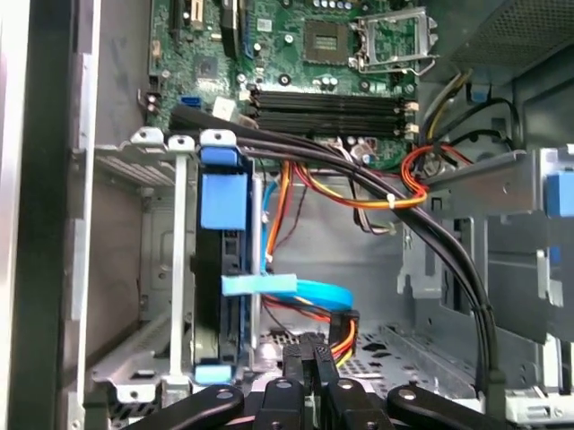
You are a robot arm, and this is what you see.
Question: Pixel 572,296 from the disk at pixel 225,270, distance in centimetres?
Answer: 16.5

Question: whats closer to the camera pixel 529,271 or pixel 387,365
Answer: pixel 529,271

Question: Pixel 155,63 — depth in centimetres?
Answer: 31.0

